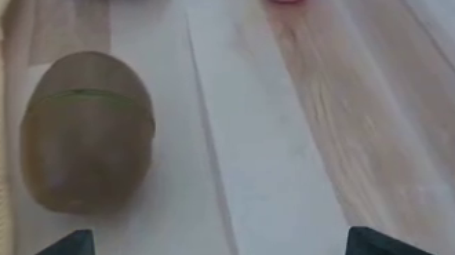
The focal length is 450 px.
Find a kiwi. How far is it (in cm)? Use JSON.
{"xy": [87, 131], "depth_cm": 15.5}
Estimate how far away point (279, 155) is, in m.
0.193
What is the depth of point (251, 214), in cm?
17.8
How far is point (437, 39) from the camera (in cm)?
22.7
